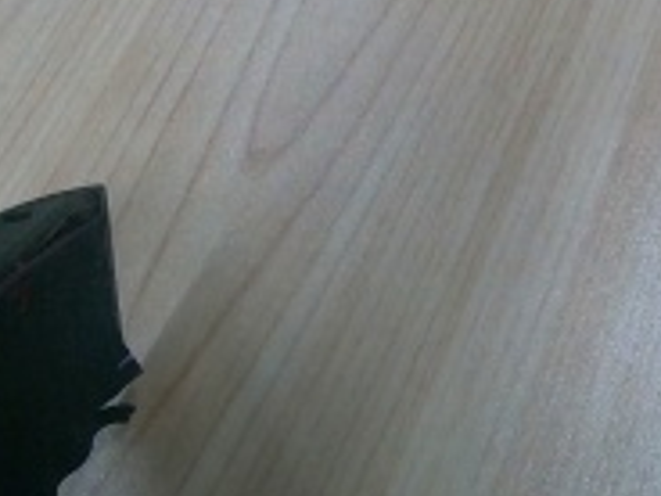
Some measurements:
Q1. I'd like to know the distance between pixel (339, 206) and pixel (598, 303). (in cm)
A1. Around 3.7 centimetres, point to point.

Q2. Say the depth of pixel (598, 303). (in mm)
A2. The camera is 100 millimetres from pixel (598, 303).

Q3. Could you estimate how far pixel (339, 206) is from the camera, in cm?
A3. Roughly 10.9 centimetres.

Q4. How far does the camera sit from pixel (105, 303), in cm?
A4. I'd estimate 8.9 centimetres.

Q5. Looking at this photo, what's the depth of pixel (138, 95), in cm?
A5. Roughly 12.0 centimetres.

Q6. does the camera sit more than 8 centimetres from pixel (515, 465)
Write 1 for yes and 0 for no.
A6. 1

